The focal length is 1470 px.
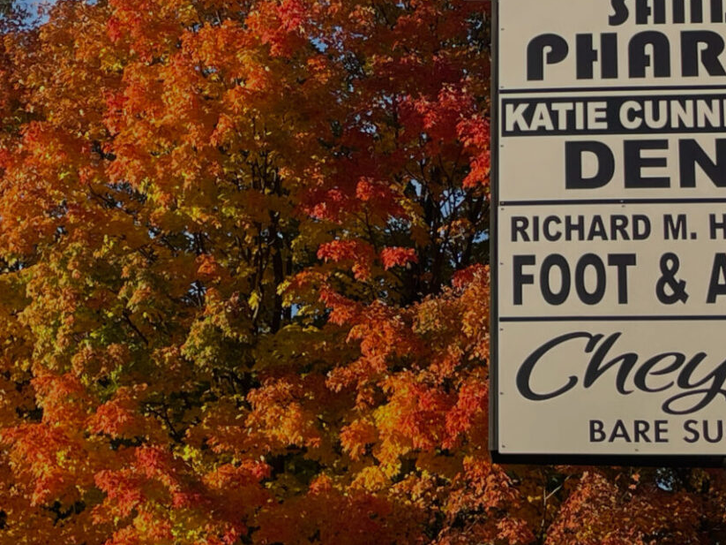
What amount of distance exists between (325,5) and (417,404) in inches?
247

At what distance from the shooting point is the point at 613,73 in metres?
8.18

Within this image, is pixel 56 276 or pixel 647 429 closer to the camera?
pixel 647 429

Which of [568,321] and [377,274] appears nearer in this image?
[568,321]

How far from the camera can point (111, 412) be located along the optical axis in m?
16.9

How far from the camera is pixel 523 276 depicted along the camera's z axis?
782 centimetres

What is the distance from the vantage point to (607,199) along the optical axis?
7.94 meters

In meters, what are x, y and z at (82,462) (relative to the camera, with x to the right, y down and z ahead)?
(-3.29, 2.22, 17.32)

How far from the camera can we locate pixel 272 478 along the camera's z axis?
1883 cm

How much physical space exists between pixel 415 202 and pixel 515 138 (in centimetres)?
1341

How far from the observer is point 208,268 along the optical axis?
19.2 m

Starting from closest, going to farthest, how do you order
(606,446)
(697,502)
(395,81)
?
(606,446)
(697,502)
(395,81)

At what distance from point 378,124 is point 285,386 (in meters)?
5.25

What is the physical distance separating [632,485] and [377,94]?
700 cm

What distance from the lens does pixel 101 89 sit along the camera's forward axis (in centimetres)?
2165

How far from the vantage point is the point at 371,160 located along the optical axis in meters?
19.8

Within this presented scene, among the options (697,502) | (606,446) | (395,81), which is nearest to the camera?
(606,446)

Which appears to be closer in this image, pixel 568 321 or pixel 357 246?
pixel 568 321

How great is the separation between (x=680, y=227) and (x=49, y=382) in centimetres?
1132

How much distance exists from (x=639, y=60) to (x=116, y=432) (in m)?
10.2

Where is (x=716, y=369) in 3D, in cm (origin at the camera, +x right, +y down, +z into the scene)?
(182, 50, 764)

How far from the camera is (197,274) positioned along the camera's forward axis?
19440 mm

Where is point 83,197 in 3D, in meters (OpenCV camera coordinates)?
(-3.79, -1.02, 19.91)
